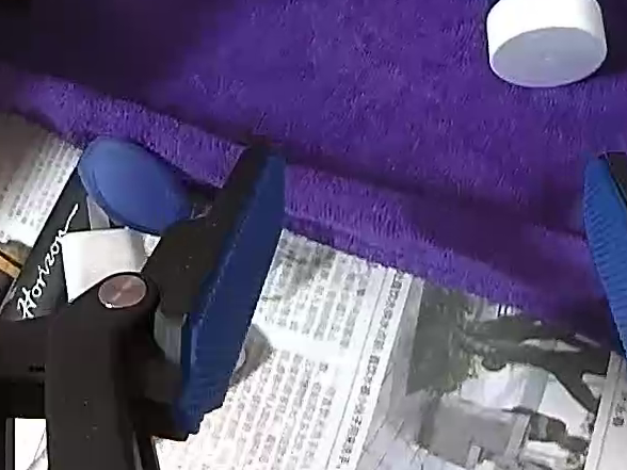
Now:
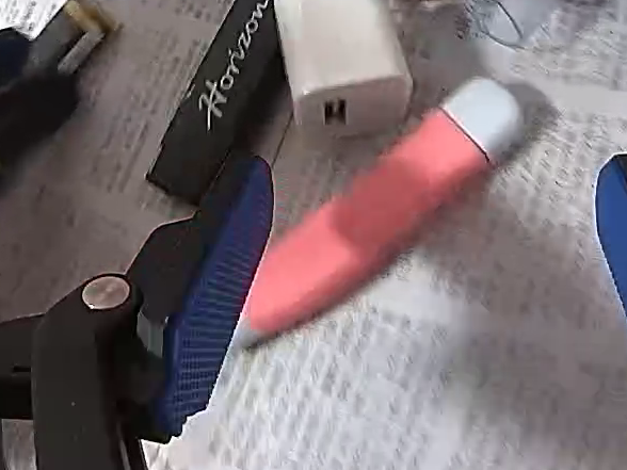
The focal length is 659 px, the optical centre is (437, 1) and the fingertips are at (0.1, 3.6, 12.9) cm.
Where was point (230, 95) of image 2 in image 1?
[38, 303]
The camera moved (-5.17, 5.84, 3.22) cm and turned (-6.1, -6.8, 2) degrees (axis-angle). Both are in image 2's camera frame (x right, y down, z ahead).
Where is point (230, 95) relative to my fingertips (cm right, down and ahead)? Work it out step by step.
Same point in image 1: (38, 303)
Lens distortion: too large to triangulate
Depth ≈ 15.7 cm
Right of the camera ≈ -5.2 cm
Down from the camera ≈ 2.3 cm
From the fingertips = (right, down, depth) − fingertips = (-5.2, 2.3, 15.7) − (0.1, 3.6, 12.9) = (-5.3, -1.3, 2.8) cm
If I closed now, would that point be between the fingertips? no
